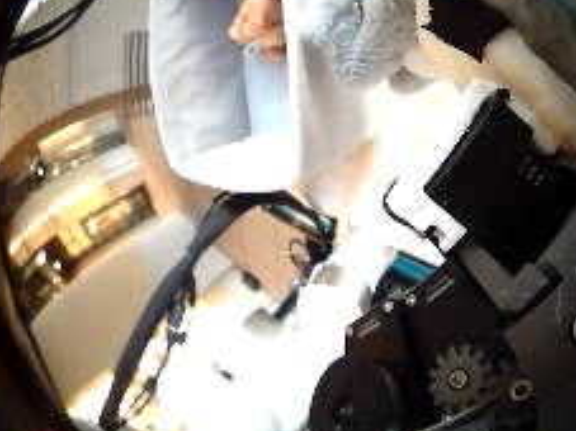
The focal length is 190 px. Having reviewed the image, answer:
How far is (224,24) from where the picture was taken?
212mm

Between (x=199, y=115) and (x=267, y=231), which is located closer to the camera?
(x=199, y=115)

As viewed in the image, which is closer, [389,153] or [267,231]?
[389,153]

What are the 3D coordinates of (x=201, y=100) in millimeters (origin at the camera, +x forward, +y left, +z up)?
(245, 134, 160)

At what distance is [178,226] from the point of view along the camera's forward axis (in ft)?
13.214

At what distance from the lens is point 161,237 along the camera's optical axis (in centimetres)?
378.2

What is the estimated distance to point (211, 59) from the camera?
228 millimetres

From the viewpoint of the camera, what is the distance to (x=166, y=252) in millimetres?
3540

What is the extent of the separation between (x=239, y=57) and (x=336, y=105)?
0.856 feet

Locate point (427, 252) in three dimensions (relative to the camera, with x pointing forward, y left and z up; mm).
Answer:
(244, -204, -64)

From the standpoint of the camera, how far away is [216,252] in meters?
3.634

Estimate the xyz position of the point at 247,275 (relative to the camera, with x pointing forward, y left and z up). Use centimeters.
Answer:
(318.9, 67.4, -97.3)

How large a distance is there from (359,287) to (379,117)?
23.4 centimetres

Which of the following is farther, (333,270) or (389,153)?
(333,270)

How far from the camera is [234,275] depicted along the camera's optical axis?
3.369 meters

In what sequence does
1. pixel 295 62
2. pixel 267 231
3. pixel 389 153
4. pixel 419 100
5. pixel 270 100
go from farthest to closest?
pixel 267 231
pixel 270 100
pixel 389 153
pixel 419 100
pixel 295 62

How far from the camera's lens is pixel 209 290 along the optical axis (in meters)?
3.122

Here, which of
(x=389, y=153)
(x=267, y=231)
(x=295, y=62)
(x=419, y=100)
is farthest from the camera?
(x=267, y=231)

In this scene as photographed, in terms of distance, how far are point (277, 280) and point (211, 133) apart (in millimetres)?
2568

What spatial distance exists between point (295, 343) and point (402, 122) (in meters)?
0.301

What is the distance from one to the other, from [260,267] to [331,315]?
8.688 feet

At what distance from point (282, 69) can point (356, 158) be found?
0.165 meters

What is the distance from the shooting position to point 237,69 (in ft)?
0.857
